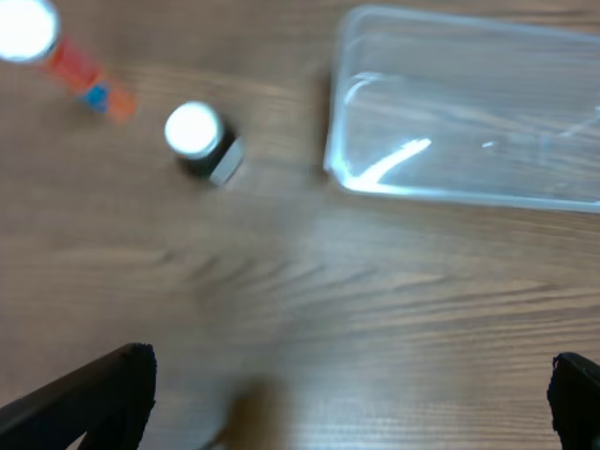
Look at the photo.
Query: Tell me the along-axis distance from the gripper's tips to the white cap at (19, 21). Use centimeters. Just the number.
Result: 17.4
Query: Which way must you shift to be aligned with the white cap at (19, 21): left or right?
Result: left
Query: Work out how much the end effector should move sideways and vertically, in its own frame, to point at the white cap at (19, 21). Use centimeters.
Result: left by 17.8 and up by 7.2
